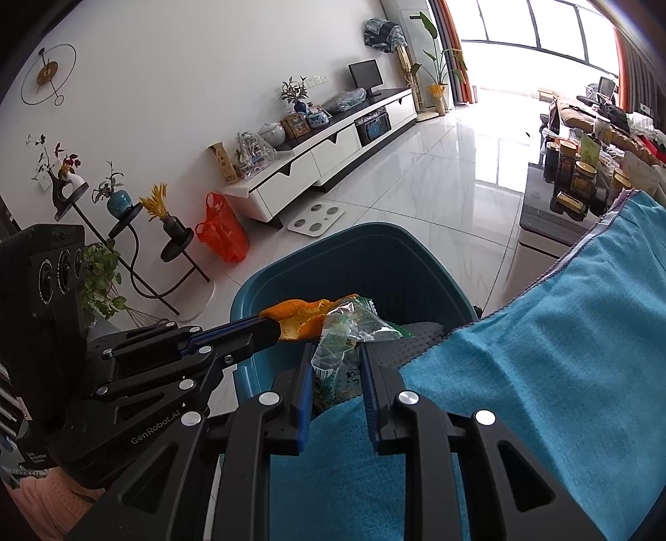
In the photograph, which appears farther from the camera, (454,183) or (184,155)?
(454,183)

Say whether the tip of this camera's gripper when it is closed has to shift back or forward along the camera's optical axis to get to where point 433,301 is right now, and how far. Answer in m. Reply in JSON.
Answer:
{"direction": "forward", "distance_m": 0.099}

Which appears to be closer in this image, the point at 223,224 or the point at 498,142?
the point at 223,224

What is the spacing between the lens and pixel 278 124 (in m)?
1.463

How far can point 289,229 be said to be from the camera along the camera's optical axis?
1.555 metres

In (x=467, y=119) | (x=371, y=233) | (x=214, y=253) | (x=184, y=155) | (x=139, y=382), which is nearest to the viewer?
(x=139, y=382)

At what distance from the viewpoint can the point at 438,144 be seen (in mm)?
1810

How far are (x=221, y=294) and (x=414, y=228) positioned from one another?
1121mm

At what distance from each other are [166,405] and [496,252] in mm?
1244

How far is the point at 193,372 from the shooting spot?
0.102 m

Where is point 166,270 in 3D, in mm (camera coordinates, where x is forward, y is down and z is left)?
(1395, -116, 1098)

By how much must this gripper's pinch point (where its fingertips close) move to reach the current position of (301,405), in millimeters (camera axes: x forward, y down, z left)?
(-51, 2, 12)

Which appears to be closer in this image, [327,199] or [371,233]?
[371,233]

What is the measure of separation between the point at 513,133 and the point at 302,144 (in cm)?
205.5

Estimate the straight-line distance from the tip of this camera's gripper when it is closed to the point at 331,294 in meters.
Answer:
0.182

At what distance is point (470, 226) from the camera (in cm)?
114.5

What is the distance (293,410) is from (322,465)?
0.045 m

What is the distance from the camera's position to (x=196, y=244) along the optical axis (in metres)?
1.481

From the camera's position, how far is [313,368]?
0.106 meters

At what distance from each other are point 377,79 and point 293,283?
2697 mm

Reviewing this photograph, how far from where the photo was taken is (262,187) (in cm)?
136.4

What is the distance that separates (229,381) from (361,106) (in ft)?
7.069

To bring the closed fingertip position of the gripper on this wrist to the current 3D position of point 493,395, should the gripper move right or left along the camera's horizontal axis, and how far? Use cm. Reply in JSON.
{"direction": "right", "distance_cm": 6.9}

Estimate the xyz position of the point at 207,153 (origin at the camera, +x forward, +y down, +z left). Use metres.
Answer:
(1.312, -0.856, 0.814)

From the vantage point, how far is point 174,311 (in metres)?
1.362

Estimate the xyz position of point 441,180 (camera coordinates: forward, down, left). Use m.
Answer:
(1.456, -0.697, -0.686)

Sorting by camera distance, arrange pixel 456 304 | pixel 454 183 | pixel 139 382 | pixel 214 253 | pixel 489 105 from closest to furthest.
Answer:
pixel 139 382, pixel 456 304, pixel 454 183, pixel 214 253, pixel 489 105
